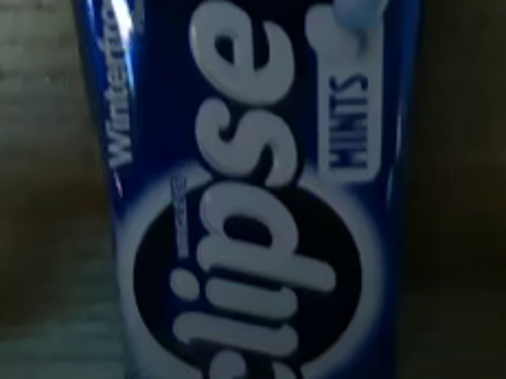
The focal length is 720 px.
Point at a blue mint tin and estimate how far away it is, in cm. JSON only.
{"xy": [253, 207], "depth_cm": 7.8}
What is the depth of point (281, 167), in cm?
7.7
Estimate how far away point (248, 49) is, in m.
0.073
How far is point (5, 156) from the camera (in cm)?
9.9
